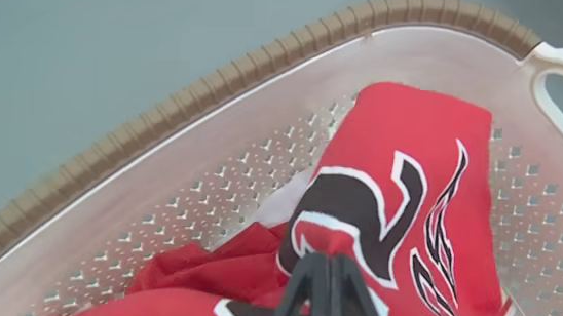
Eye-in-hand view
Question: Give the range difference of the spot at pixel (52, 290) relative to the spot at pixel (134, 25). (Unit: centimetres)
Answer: -15.3

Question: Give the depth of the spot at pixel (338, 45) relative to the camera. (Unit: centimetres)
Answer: 21.4

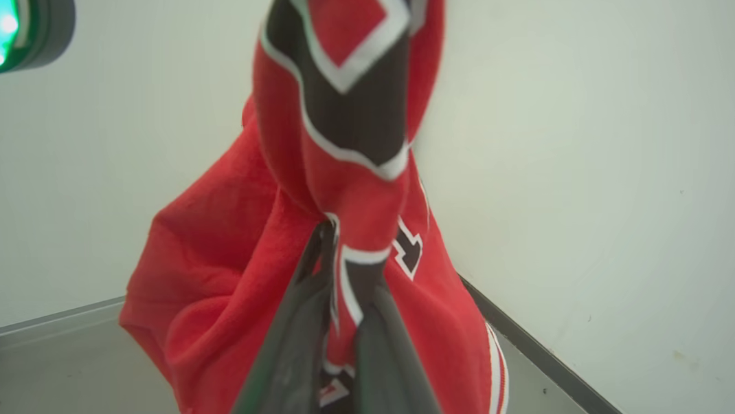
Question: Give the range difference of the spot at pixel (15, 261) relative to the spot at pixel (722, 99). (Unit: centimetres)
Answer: 26.4

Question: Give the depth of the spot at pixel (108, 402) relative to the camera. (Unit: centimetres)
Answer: 57.1

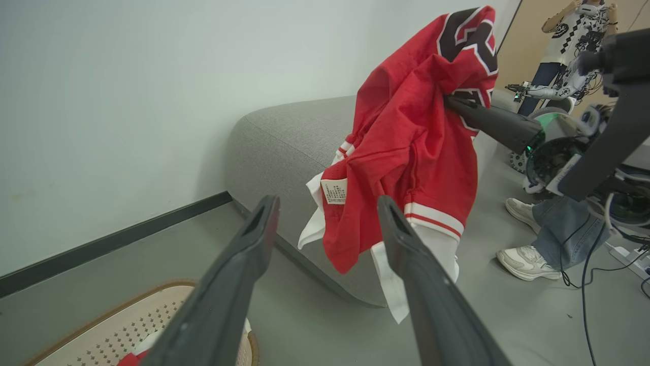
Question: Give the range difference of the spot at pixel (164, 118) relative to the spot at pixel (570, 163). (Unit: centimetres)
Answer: 34.5

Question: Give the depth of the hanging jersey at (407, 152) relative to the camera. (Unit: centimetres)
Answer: 19.9

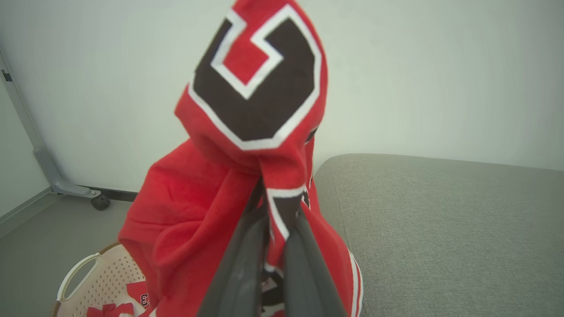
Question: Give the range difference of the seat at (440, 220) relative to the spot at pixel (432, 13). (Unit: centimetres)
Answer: -12.0

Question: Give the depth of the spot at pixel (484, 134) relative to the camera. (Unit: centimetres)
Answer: 55.1

